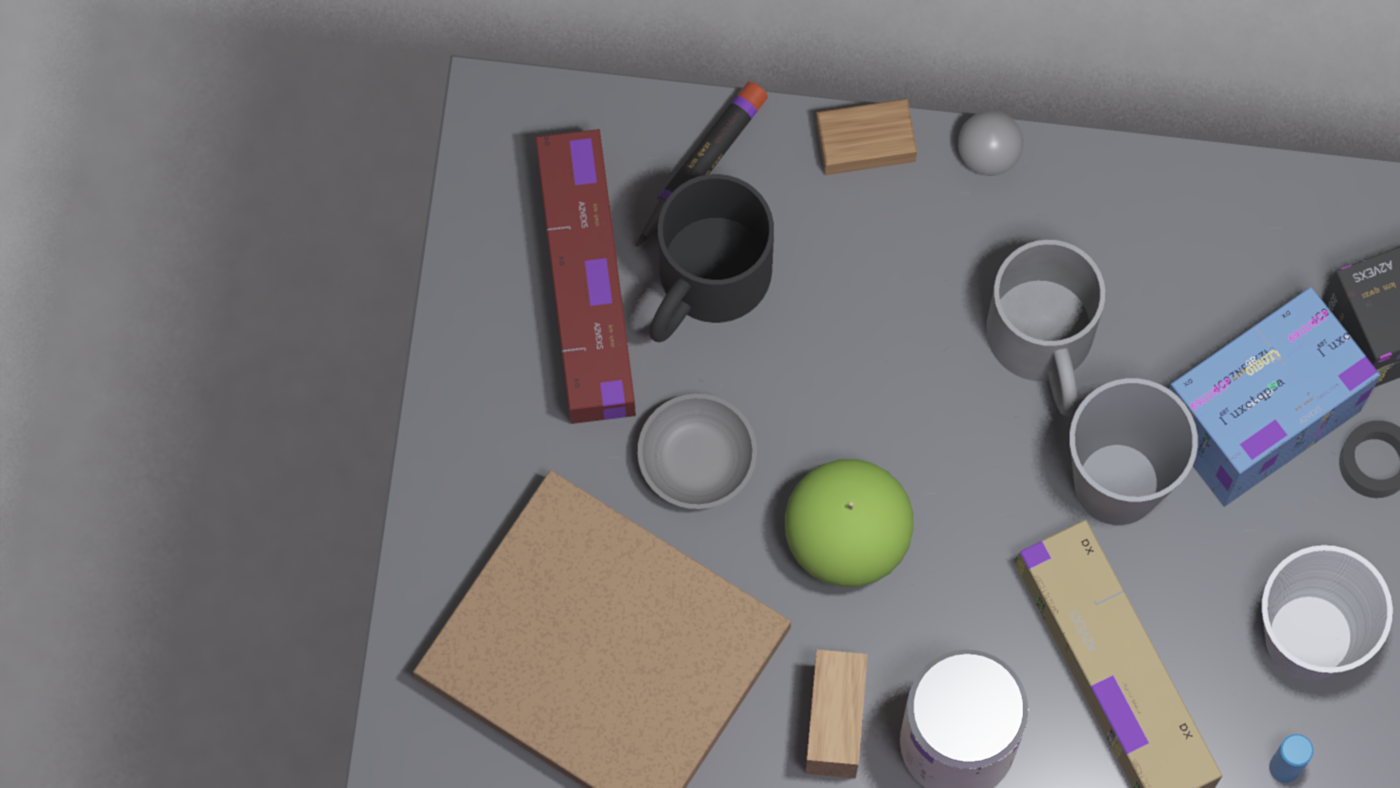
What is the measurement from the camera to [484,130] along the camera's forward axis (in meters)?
2.775

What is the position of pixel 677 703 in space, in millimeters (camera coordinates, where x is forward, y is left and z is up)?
(2644, 14, -195)

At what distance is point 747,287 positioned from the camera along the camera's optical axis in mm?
2683

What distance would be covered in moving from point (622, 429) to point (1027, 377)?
0.871 feet

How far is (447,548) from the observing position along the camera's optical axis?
2.697 metres

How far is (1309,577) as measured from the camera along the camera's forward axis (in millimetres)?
2652

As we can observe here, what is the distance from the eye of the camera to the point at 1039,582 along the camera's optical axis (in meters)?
2.648

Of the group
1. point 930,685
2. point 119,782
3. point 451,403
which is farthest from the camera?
point 119,782

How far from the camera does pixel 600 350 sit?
269.6cm

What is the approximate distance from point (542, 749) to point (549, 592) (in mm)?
101

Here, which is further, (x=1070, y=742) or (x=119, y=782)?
(x=119, y=782)

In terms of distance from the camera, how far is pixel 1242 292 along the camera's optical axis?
274.3 cm

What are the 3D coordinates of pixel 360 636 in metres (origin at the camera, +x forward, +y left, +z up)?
(3.374, 0.274, -0.195)

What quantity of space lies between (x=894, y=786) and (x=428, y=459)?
368mm

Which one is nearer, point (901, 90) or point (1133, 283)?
point (1133, 283)

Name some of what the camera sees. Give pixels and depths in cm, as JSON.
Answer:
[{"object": "mug", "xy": [1046, 315], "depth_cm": 273.4}, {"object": "cup", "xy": [1325, 612], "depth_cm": 267.9}]

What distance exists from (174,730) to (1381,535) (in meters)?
1.096

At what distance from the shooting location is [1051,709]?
2667mm
